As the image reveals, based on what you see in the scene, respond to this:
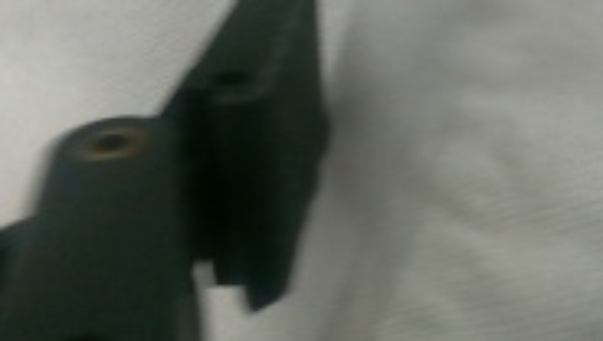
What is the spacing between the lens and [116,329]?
60 mm

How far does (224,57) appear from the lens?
91mm

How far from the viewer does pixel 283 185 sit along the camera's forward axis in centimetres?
8.7

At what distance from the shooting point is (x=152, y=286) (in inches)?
2.50

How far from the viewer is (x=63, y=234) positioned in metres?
0.070

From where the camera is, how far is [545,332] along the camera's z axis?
86mm

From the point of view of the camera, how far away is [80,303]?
6.2 centimetres

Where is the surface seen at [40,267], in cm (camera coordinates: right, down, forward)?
(-2.1, 0.8, 6.6)

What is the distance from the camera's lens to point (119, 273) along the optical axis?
0.065m

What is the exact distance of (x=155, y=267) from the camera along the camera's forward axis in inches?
2.58
